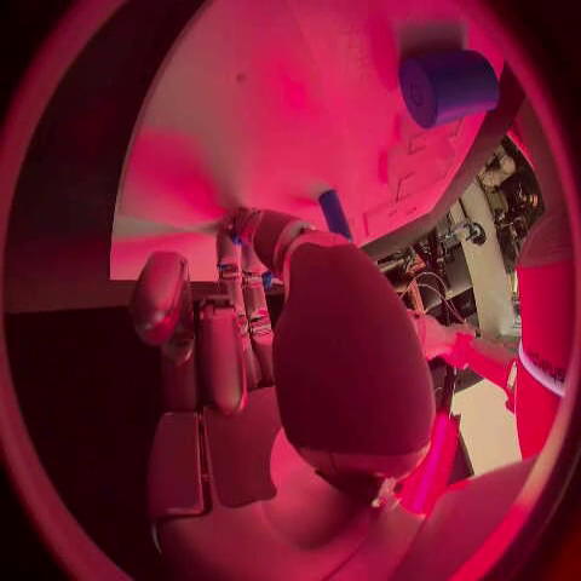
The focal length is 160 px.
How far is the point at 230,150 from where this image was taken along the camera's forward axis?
7.2 centimetres

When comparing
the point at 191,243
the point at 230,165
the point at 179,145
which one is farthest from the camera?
the point at 191,243

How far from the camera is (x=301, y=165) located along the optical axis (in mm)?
98

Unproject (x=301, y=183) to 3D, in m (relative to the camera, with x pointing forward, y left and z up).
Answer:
(0.113, -0.012, 0.064)

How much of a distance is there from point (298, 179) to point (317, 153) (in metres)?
0.02

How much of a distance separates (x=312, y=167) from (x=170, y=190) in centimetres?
9.4

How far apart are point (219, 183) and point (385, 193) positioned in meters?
0.17

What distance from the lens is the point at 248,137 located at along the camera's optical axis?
0.07m

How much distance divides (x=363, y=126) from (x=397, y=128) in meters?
0.03

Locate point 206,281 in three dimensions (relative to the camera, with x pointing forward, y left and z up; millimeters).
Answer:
(220, 116, 9)

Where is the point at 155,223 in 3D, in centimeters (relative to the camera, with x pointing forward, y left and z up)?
(8.9, 9.2, 3.7)

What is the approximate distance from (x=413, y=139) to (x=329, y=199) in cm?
8.0

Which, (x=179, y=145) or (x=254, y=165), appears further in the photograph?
(x=254, y=165)

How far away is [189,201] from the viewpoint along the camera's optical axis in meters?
0.09

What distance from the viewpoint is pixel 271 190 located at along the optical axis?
0.361 feet

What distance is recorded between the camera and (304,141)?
3.18 inches

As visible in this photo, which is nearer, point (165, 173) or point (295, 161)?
point (165, 173)

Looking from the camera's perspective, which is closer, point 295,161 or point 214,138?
point 214,138

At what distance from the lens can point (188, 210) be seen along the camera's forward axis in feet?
0.31

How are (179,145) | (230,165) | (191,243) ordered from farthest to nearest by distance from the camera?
1. (191,243)
2. (230,165)
3. (179,145)

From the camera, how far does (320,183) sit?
0.389 ft

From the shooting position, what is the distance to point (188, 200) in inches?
3.44

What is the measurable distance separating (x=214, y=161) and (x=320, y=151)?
0.07m
